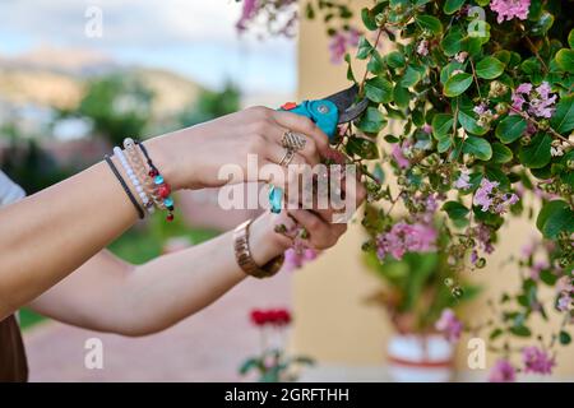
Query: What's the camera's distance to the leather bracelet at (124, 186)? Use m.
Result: The depth is 1.035 meters.
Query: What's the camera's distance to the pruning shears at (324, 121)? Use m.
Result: The depth is 1.079 meters.
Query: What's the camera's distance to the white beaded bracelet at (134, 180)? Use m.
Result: The depth is 1.033 meters.
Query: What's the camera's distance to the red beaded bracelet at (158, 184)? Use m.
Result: The depth is 1.030 meters.
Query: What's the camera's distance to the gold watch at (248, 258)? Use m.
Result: The depth is 1.361 meters.
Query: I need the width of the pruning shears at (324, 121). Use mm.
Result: Close to 50 millimeters.
